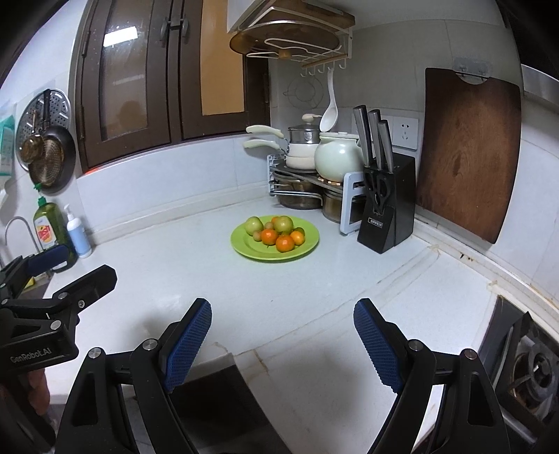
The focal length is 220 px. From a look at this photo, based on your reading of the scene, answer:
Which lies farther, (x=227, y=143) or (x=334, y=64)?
(x=227, y=143)

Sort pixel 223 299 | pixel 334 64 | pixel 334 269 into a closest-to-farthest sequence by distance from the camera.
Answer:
pixel 223 299, pixel 334 269, pixel 334 64

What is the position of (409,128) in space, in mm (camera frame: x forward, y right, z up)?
(460, 351, 307)

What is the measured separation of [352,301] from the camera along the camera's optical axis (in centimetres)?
35.7

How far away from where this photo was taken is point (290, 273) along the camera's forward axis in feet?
1.422

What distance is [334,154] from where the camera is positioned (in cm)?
49.4

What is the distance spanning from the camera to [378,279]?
0.403m

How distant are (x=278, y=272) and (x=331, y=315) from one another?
148 mm

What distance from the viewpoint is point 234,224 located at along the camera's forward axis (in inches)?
25.21

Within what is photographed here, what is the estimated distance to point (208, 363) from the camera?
0.851 feet

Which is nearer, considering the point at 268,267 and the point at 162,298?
the point at 162,298

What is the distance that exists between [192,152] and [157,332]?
1.883 ft

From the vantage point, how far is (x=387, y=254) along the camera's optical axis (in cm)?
47.9

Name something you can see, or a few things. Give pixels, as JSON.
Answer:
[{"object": "gas hob", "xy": [523, 366]}]

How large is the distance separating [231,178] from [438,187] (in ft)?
2.217

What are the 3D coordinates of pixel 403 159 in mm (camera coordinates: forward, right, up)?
(406, 270, 181)

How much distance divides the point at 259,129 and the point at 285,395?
712mm

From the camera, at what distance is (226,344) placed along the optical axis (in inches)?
11.32
